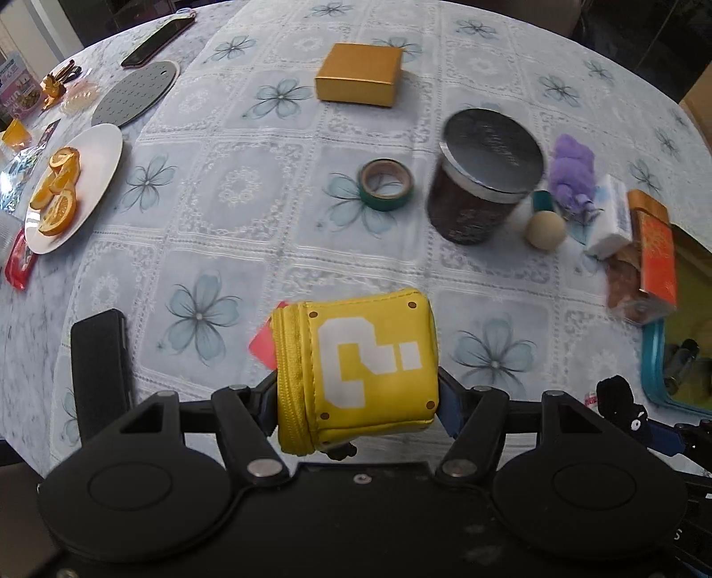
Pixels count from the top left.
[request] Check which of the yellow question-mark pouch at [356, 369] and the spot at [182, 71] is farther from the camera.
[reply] That would be the spot at [182, 71].
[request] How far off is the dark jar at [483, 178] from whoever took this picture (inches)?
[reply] 7.7 inches.
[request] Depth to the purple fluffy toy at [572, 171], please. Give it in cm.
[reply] 26.9 centimeters, roughly.
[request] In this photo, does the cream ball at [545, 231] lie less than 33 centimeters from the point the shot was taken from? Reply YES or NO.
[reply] YES
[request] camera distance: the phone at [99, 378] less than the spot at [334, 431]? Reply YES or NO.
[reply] NO
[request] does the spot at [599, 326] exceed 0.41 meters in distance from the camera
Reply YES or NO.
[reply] NO
